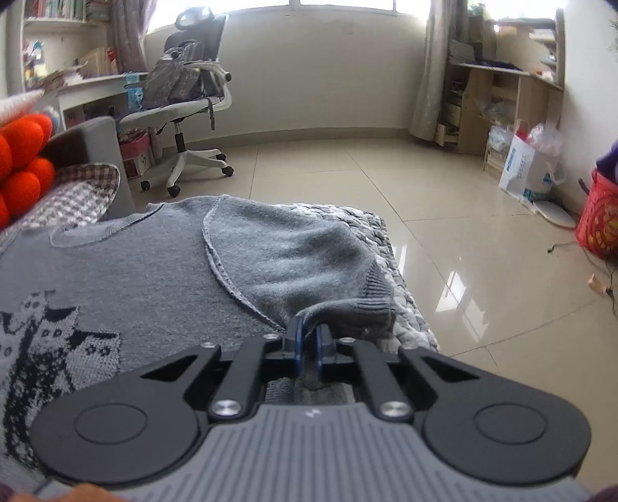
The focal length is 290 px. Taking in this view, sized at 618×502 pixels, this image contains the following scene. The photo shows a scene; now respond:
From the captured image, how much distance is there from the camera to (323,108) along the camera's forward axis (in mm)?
2025

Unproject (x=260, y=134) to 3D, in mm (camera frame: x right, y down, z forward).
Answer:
(-387, -953, 2092)

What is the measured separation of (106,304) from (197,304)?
0.081m

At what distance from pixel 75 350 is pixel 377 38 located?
95.82 inches

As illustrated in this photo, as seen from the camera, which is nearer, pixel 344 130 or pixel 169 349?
pixel 169 349

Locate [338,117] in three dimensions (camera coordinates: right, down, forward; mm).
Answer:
(222, -1093, 2076)

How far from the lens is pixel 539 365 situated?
1.770ft

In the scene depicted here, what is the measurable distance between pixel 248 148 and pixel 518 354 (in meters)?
2.062

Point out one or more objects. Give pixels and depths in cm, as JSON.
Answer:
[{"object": "tiled floor", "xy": [443, 216], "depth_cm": 115.7}, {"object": "office chair", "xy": [189, 105], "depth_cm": 120.1}]

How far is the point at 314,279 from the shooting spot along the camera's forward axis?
0.197m

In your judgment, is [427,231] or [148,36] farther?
[148,36]

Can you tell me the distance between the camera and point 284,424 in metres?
0.054

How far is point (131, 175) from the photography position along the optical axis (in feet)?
5.495

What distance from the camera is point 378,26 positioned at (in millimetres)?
1637

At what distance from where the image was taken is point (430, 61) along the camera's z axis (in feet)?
5.380

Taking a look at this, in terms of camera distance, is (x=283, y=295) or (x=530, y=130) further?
(x=530, y=130)

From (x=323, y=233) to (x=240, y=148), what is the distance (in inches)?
80.90

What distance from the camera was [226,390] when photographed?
0.215ft
